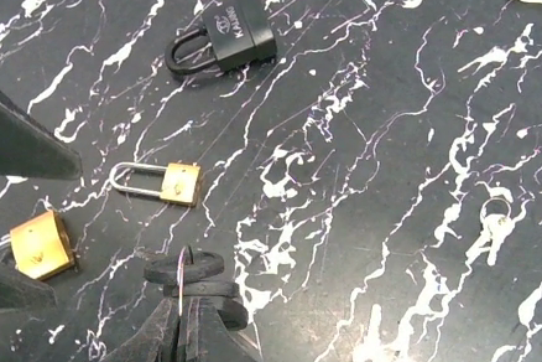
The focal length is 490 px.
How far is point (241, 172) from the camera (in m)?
0.369
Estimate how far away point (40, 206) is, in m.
0.399
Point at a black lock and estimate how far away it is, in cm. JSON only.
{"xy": [236, 29], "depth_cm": 37.7}
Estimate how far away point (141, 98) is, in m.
0.409
